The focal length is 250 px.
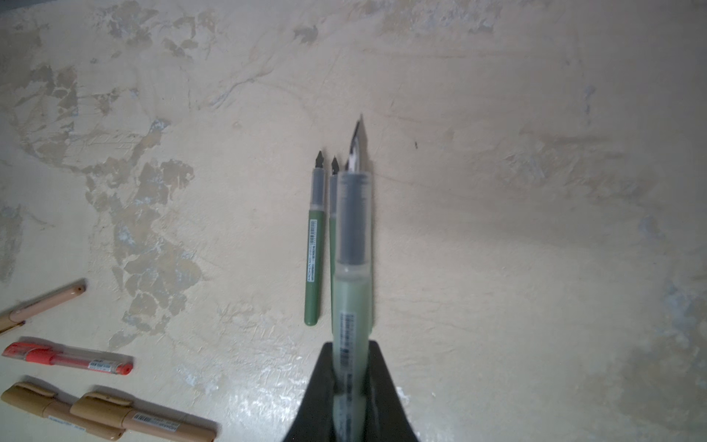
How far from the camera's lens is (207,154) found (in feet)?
0.733

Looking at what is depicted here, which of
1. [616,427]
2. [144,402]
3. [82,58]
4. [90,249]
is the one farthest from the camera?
[82,58]

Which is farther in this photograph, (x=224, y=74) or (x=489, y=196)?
(x=224, y=74)

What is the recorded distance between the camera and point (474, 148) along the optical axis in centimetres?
17.7

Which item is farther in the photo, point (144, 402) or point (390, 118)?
point (144, 402)

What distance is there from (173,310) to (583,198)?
32.2 cm

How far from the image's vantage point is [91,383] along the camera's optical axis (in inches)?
9.03

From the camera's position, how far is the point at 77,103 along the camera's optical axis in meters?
0.263

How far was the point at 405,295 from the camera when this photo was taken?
7.03 inches

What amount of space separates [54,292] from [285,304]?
0.818ft

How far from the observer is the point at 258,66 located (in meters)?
0.220

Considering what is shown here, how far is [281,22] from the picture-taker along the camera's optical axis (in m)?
0.219

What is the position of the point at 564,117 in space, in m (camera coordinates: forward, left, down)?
(0.167, -0.145, -0.063)

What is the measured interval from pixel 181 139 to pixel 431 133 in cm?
22.1

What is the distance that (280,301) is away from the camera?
198mm

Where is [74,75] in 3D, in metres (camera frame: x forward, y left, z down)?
(0.267, 0.295, -0.143)

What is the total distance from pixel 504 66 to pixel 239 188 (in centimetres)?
22.2

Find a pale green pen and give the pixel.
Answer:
(354, 267)
